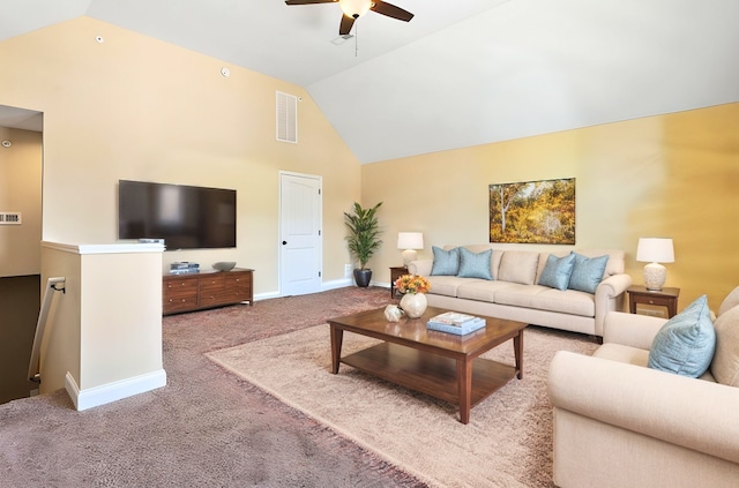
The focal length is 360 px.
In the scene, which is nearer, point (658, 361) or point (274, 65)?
point (658, 361)

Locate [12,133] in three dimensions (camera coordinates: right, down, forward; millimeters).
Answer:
(-5605, -1739, 5656)

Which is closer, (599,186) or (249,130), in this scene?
(599,186)

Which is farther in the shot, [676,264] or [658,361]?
[676,264]

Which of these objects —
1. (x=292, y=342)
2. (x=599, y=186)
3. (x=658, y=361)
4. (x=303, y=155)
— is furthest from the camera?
(x=303, y=155)

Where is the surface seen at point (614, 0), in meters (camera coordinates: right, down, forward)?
(2.32, -2.30, 3.41)

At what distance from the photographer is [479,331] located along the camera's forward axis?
2.56 m

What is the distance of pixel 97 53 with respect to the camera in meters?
4.39

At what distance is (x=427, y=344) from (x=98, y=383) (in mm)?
2197

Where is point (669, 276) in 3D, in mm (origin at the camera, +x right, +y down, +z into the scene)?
(3457, 373, 4160)

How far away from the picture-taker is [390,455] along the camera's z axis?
1854 mm

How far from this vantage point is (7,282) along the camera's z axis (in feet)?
18.1

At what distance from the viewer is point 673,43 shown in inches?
139

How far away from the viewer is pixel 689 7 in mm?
3240

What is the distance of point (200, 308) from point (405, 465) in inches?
162

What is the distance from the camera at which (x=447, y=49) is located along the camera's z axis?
15.1ft

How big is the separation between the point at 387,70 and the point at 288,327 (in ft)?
12.8

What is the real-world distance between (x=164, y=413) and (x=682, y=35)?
540 centimetres

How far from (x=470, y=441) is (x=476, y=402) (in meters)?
0.26

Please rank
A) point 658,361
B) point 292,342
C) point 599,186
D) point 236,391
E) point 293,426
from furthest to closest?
point 599,186 → point 292,342 → point 236,391 → point 293,426 → point 658,361

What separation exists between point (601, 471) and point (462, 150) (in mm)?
5191

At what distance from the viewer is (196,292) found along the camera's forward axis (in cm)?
488

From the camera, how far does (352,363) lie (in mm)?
2748
